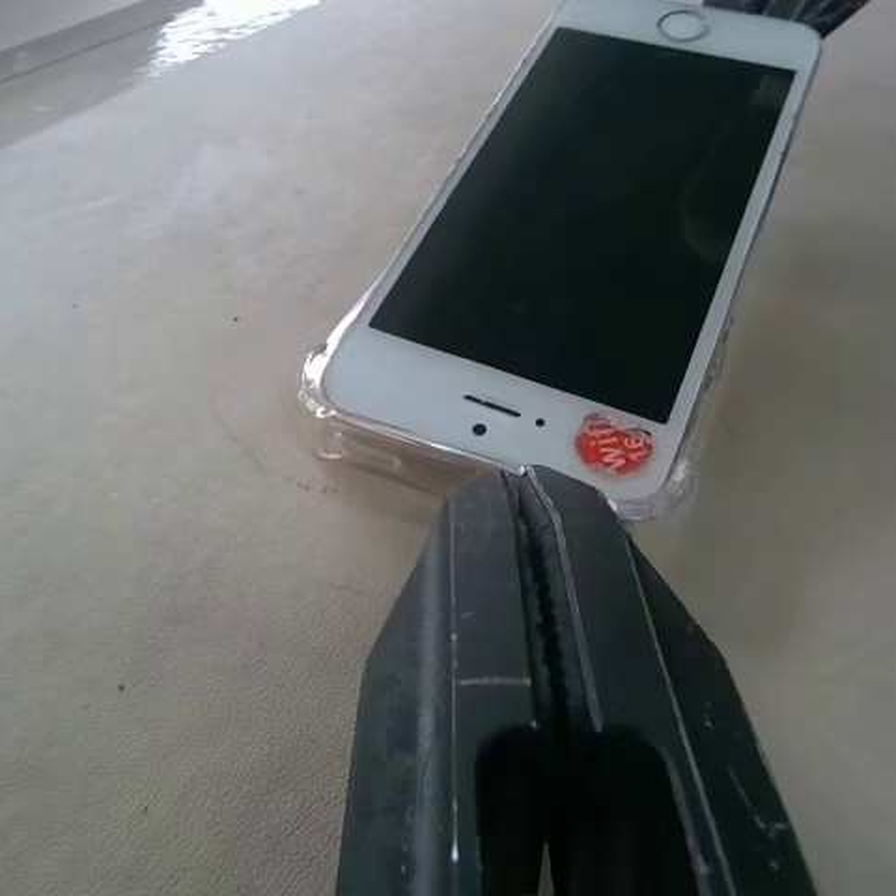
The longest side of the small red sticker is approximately 1 centimeter.
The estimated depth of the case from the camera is 12 centimeters.
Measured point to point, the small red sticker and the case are 4 centimeters apart.
